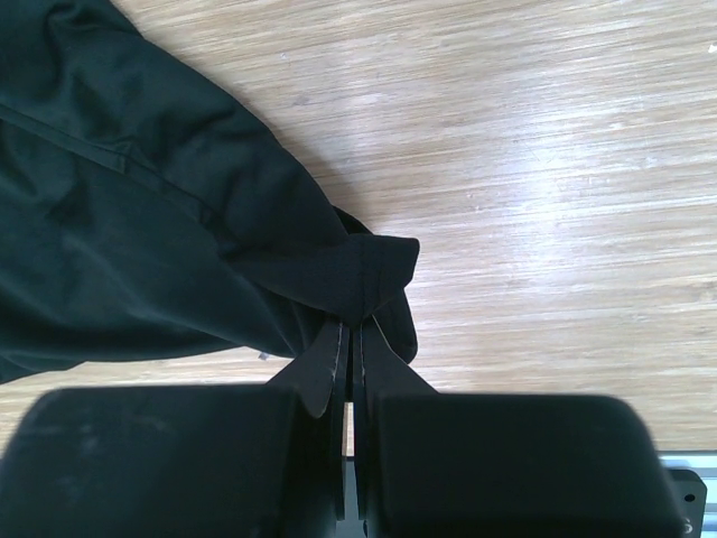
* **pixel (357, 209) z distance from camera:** 0.256 m
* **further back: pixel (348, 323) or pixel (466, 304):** pixel (466, 304)
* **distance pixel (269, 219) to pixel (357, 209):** 0.051 m
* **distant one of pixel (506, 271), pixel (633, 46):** pixel (506, 271)
